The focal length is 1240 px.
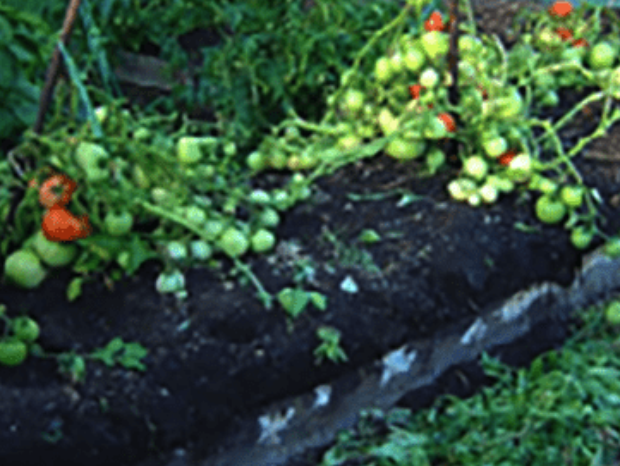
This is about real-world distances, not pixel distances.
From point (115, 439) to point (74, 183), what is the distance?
2.14ft

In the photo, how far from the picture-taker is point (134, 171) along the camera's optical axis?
3027mm

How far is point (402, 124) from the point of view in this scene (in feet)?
11.7

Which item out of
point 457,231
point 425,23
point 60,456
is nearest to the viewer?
point 60,456

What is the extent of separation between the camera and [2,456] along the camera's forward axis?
247 cm

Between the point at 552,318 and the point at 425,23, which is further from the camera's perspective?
the point at 425,23

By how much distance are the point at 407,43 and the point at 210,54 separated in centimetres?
66

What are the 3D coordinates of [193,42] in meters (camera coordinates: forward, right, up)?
(4.77, -0.45, 0.73)

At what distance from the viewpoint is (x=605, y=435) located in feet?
8.54

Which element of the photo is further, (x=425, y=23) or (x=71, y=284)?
(x=425, y=23)

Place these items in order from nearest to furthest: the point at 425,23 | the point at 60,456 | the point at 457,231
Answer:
the point at 60,456 < the point at 457,231 < the point at 425,23

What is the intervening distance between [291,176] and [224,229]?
0.59 meters

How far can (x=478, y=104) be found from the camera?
3595 millimetres

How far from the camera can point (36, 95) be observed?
3.11 meters

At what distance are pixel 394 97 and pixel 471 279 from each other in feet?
2.54

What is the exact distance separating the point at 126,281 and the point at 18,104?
0.54 meters

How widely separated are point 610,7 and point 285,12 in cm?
146

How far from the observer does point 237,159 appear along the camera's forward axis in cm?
382

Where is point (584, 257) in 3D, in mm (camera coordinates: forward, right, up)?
(3538, 794, -70)

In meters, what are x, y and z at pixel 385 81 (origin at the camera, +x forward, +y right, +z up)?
(3.73, 0.23, 0.46)

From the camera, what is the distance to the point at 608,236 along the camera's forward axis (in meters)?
3.54

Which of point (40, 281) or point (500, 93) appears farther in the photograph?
point (500, 93)

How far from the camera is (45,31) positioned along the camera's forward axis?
10.8ft
